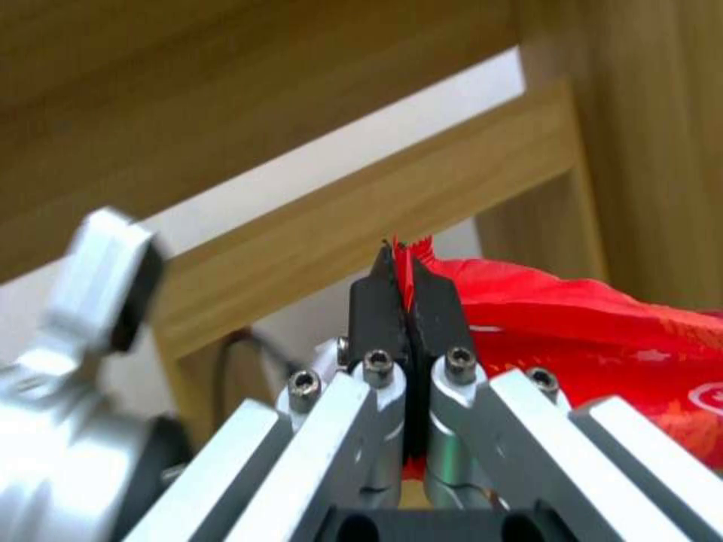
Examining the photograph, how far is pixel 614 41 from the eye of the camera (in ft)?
1.608

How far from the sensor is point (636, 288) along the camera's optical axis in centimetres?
58.0

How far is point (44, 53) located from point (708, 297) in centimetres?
99.3

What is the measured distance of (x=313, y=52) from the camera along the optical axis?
2.056 ft

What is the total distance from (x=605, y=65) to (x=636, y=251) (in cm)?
21.6

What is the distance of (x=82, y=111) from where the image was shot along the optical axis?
1.926 ft

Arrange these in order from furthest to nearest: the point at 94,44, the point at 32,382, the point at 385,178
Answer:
the point at 94,44 > the point at 385,178 > the point at 32,382

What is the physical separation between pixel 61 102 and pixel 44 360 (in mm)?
626

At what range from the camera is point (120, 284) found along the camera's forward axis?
13.5 centimetres

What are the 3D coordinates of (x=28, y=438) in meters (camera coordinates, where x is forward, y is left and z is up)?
(0.119, 0.109, -0.041)

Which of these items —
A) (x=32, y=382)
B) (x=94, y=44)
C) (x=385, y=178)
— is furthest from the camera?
(x=94, y=44)

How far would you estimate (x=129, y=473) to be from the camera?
127mm

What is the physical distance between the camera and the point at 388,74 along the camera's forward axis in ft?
2.151

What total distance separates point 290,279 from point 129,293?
303 millimetres

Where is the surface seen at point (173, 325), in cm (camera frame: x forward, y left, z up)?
(43.2, 22.4, -4.9)

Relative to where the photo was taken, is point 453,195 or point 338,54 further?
point 338,54

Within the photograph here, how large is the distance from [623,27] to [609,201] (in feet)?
0.646

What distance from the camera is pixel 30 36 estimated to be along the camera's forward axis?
562mm

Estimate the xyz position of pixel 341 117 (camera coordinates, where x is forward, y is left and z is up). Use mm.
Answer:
(650, 38, 204)

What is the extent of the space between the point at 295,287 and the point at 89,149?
1.409 ft

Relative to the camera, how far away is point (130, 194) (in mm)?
614

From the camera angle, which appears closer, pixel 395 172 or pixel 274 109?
pixel 395 172

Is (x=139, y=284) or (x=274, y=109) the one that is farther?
(x=274, y=109)
